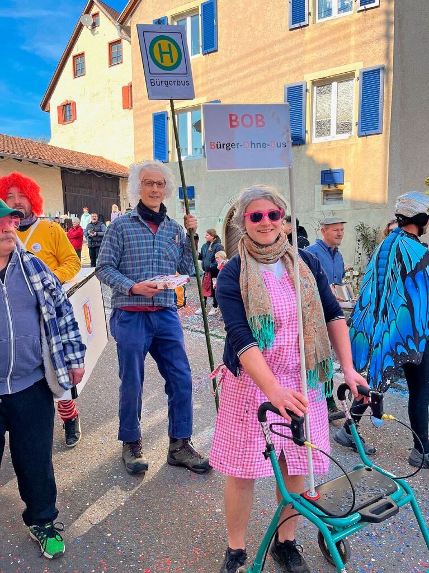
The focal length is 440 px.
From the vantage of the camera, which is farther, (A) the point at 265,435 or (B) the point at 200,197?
(B) the point at 200,197

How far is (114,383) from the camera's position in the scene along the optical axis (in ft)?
15.6

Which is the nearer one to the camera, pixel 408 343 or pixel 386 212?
pixel 408 343

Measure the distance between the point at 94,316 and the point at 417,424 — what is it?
265cm

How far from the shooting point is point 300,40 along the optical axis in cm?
1106

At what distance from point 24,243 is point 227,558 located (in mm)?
2386

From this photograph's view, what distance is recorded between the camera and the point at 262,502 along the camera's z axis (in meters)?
2.73

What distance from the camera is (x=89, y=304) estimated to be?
363 cm

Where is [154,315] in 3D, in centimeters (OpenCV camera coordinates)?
(-41, 20, 301)

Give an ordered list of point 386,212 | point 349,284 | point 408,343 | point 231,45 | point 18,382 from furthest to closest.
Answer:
1. point 231,45
2. point 386,212
3. point 349,284
4. point 408,343
5. point 18,382

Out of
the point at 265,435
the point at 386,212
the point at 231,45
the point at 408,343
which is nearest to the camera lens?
the point at 265,435

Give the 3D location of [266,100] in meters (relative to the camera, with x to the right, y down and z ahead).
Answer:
(1.41, -5.04, 11.87)

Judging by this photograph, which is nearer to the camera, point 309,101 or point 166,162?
point 309,101

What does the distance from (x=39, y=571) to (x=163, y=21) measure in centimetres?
1500

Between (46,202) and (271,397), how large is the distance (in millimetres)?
20123

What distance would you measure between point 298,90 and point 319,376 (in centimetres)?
1076

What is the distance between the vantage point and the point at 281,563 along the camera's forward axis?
213 cm

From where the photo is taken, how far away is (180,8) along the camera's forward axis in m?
13.1

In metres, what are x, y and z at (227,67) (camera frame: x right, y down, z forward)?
(0.38, -6.18, 12.35)

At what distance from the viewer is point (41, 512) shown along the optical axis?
2.30 m

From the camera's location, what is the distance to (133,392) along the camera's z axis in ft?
9.80

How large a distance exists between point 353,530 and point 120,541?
4.51ft

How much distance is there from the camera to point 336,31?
10469 millimetres
